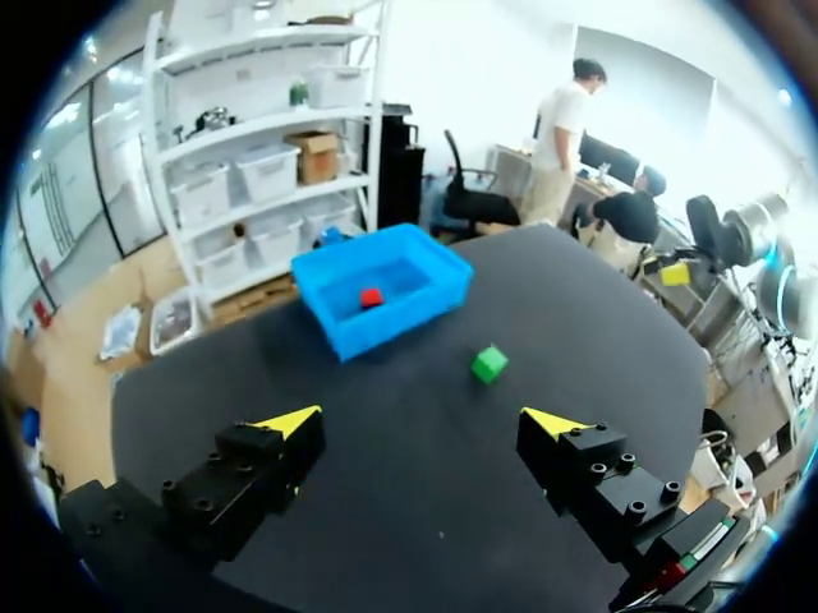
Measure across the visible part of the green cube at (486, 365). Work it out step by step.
Physical span: about 4.4 cm
Opposite edges: (477, 376), (500, 352)
Span in pixels = sqrt((500 - 477)^2 + (376 - 352)^2) = 33 px
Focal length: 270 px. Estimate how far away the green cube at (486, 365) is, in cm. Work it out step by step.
Depth = focal length * physical span / span in pixels = 270 * 4.4 / 33 = 36.0 cm
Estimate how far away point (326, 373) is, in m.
0.323
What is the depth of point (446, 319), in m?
0.416
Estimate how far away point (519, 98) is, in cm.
201.6
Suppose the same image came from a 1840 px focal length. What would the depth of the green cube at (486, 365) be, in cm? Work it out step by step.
Depth = focal length * physical span / span in pixels = 1840 * 4.4 / 33 = 245.3 cm
